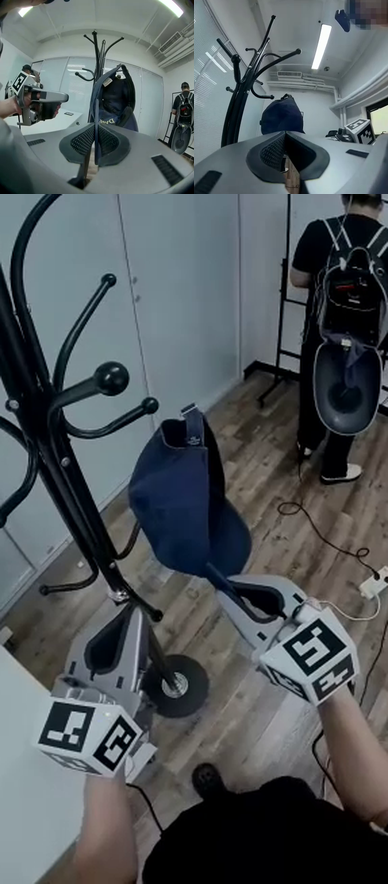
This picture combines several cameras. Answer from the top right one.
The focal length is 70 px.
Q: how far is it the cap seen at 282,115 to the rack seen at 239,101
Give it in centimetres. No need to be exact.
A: 14 centimetres
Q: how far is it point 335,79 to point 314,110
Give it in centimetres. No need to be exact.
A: 159 centimetres
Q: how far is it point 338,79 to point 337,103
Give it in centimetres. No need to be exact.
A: 113 centimetres
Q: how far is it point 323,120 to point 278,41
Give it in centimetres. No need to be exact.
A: 301 centimetres
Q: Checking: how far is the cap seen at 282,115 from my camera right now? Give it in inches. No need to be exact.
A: 6 inches
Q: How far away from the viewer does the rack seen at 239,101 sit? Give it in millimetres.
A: 174 millimetres
